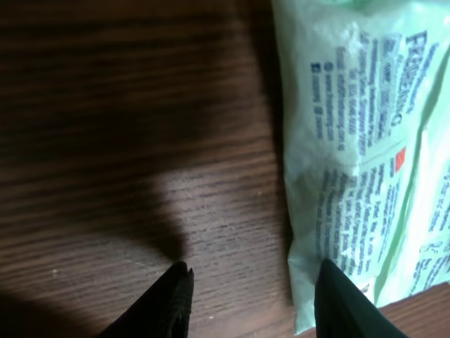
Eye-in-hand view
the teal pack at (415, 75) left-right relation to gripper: right
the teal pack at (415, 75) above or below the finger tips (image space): above
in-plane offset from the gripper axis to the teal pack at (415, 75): right 41 mm, up 60 mm
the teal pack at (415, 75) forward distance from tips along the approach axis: 5 mm
